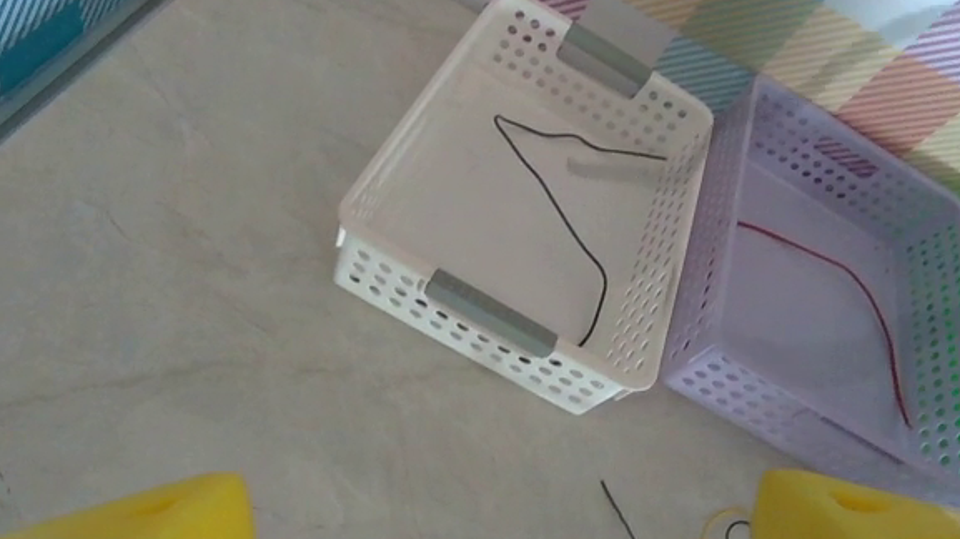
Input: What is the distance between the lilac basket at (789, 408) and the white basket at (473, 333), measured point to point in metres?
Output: 0.224
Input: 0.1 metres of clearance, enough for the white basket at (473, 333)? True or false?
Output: False.
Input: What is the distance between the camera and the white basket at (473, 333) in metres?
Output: 0.405
